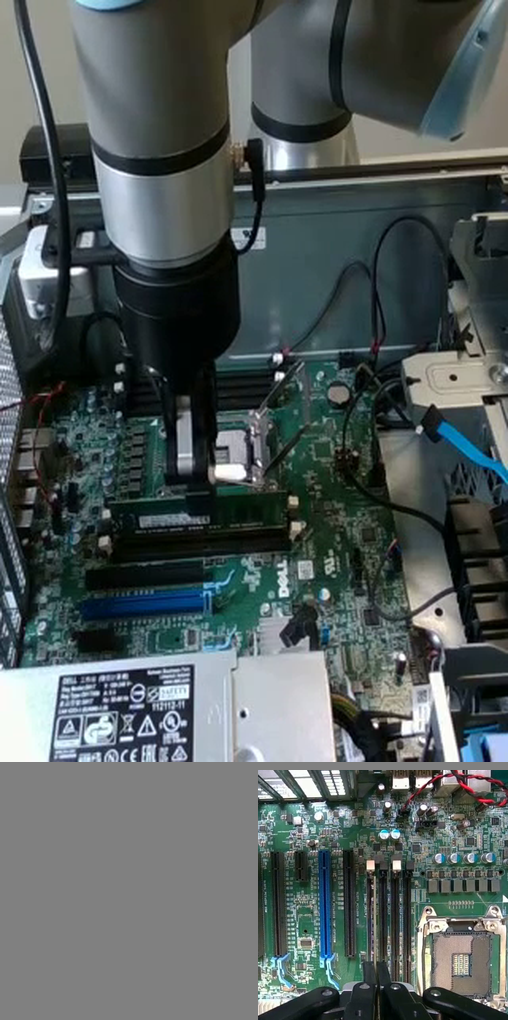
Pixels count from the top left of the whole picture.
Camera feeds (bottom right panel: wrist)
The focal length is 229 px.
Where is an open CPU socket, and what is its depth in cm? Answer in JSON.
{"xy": [462, 962], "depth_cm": 19.6}
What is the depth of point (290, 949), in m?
0.202
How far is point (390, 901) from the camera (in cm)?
19.6
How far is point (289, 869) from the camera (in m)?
0.199
